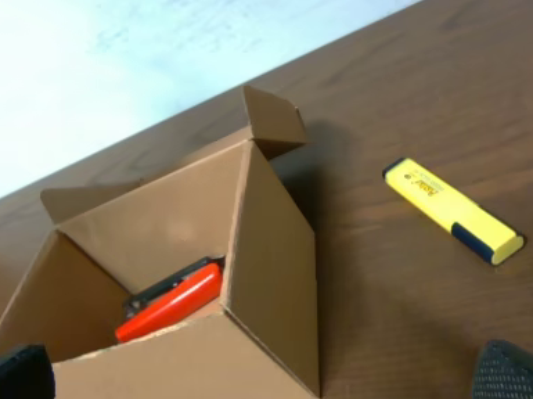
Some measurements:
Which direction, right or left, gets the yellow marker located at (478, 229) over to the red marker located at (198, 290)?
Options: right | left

left

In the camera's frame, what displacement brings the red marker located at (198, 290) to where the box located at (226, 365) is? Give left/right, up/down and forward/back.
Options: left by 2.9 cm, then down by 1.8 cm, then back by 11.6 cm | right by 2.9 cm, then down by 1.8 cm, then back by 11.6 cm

right by 2.9 cm, then down by 1.8 cm, then back by 11.6 cm

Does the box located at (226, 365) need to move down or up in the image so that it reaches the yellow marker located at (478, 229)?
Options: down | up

up

